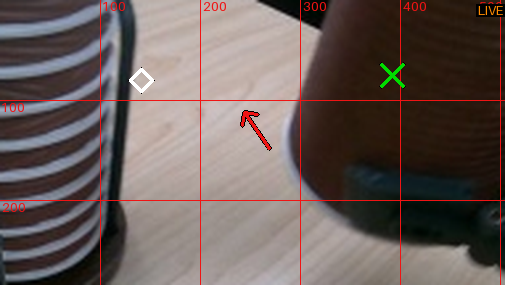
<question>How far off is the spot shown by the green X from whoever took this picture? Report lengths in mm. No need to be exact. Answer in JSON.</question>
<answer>{"estimate_mm": 183}</answer>
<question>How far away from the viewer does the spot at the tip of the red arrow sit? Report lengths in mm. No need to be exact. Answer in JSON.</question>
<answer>{"estimate_mm": 427}</answer>
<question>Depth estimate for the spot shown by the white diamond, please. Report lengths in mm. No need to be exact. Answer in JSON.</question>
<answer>{"estimate_mm": 435}</answer>
